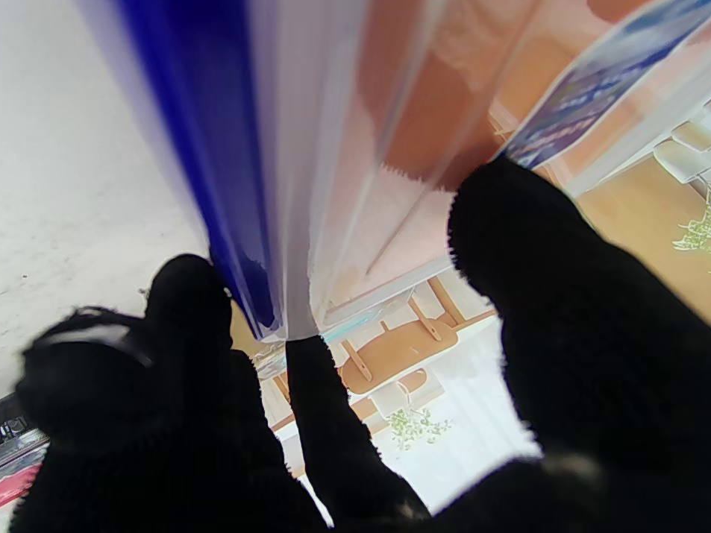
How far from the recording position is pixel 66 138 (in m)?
0.107

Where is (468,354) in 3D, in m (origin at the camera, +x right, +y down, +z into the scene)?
(0.157, 0.126, 0.606)

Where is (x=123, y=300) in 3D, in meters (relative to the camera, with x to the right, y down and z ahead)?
(-0.128, 0.019, 0.209)

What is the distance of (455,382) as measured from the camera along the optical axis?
58.2 centimetres

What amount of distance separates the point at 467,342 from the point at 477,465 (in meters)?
0.162

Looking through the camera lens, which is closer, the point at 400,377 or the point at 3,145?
the point at 3,145

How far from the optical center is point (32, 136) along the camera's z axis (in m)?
0.100

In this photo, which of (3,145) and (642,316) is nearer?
(642,316)

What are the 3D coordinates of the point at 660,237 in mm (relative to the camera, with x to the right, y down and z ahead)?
(497, -47, 745)

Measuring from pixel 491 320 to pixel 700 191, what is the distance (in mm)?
435

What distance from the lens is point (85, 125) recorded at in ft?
0.353

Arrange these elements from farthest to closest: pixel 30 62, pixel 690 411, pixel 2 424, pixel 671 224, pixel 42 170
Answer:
pixel 671 224
pixel 2 424
pixel 42 170
pixel 30 62
pixel 690 411

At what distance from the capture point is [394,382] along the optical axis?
0.569 meters

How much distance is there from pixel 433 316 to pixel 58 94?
0.577m

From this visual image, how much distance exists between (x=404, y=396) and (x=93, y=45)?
0.539m

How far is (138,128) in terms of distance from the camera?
0.120 metres

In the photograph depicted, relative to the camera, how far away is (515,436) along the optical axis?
0.559 metres

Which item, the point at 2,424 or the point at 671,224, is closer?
the point at 2,424

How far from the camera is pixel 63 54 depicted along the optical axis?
89 millimetres

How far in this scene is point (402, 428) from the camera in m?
0.541

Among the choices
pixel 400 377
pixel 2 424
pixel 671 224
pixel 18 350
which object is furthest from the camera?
pixel 671 224

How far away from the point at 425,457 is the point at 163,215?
480 mm

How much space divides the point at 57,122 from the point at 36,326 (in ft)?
0.420
